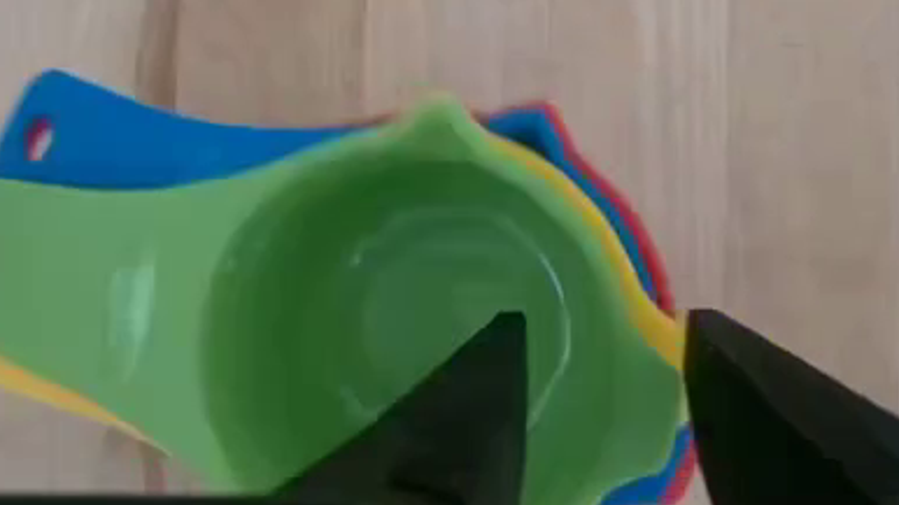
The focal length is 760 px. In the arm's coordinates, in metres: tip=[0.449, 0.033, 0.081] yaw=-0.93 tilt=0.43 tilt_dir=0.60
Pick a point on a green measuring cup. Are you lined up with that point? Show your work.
Green measuring cup: at (196, 285)
Spot straight below the gripper: (568, 307)
Gap right in the image ≈ -0.061 m
Gap up in the image ≈ 0.008 m
Image right, in the arm's axes = (cos(yaw), sin(yaw)) = (cos(-0.93), sin(-0.93)) = (0.598, -0.802)
Image up, in the arm's axes = (-sin(yaw), cos(yaw)) = (0.802, 0.598)
Move = gap right × image right + gap up × image up = -0.061 × (0.598, -0.802) + 0.008 × (0.802, 0.598) = (-0.030, 0.054) m
Target = tip + move = (0.449, 0.033) + (-0.030, 0.054) = (0.419, 0.087) m
Distance to move = √((-0.030)² + 0.054²) = 0.062 m
Lined up (within 0.02 m)? 0.062 ≥ 0.02, so no
